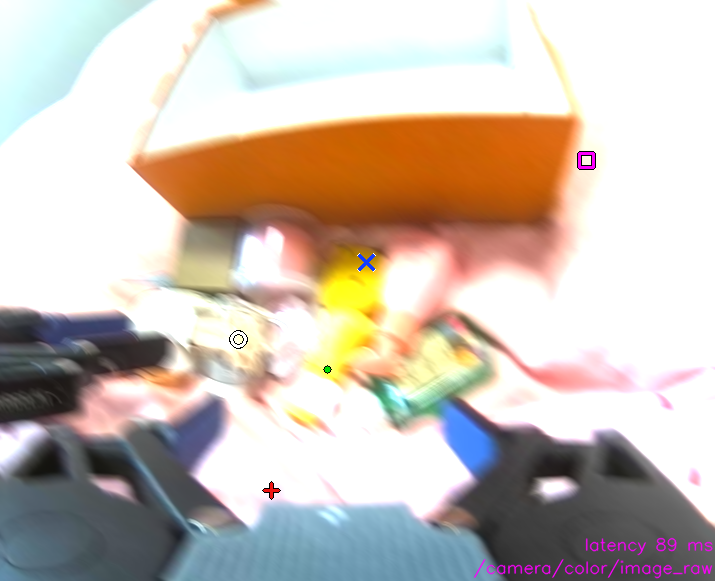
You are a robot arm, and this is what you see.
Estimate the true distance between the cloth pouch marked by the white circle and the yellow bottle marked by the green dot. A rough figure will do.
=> 62 mm
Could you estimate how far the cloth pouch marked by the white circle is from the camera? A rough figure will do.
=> 261 mm
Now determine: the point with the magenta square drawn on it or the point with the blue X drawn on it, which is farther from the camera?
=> the point with the blue X drawn on it
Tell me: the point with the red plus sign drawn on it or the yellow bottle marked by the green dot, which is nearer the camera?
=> the point with the red plus sign drawn on it
